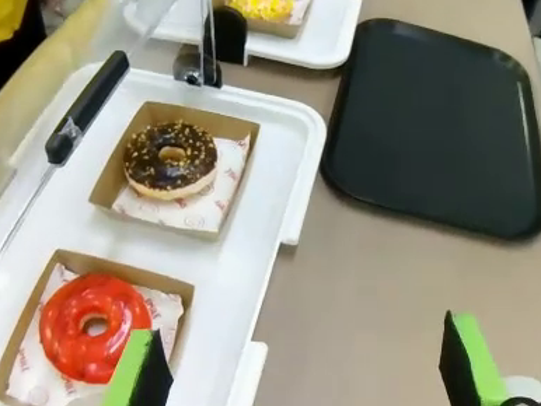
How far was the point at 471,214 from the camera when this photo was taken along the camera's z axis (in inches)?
20.27

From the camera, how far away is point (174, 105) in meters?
0.533

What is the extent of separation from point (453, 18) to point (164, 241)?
0.587m

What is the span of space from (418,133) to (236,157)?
0.221m

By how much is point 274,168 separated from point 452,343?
1.327ft

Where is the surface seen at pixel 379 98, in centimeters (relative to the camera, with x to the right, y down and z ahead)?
(13.6, -13.0, 61.2)

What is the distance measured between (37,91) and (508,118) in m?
0.560

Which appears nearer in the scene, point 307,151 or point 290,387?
point 290,387

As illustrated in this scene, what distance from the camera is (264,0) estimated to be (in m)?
0.662

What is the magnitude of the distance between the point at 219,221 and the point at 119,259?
10.1 centimetres

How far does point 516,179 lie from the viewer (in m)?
0.551

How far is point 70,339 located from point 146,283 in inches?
3.30

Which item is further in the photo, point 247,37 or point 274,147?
point 247,37

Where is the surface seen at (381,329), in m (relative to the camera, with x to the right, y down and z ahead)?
(0.099, 0.113, 0.433)

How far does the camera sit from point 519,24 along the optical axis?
0.766 m

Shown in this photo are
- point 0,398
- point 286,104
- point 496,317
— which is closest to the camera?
point 0,398

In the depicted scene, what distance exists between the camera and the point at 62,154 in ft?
0.890

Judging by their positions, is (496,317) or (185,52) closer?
(496,317)

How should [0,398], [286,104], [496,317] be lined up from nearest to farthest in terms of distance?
[0,398], [496,317], [286,104]

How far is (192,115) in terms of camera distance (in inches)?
21.02

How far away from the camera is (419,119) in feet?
1.954

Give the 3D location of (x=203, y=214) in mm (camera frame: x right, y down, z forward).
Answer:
(-64, 11, 483)

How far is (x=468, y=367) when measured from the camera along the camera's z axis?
11.3 centimetres
